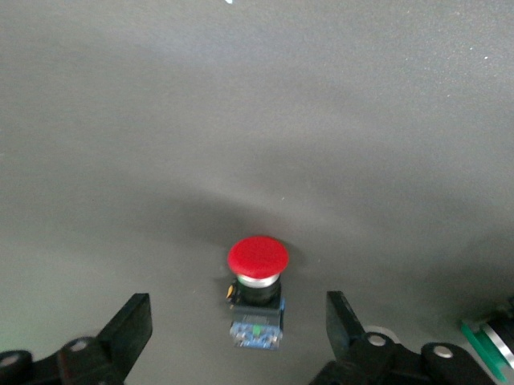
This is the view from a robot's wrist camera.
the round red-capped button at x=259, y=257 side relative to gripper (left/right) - Right
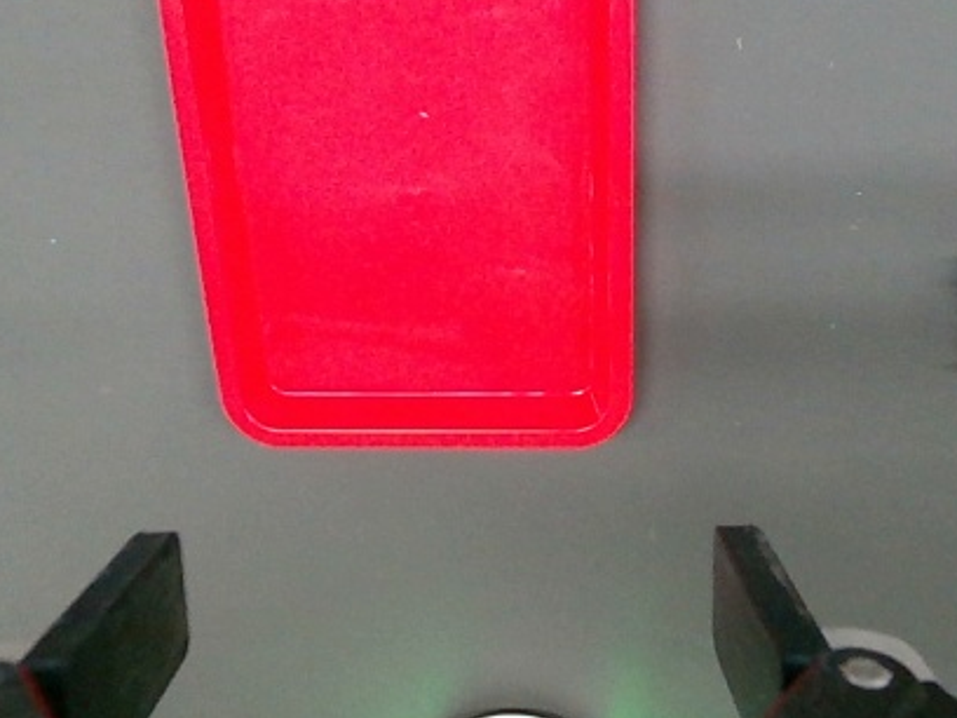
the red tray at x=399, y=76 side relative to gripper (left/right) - Left
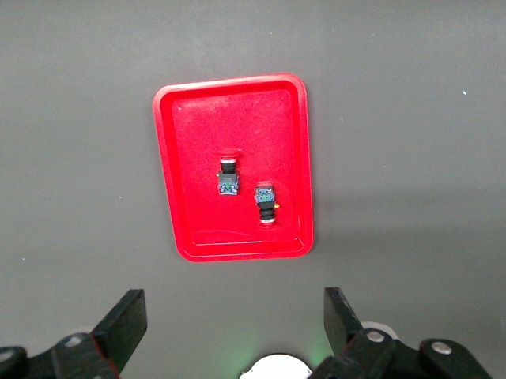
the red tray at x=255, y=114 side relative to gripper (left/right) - Right
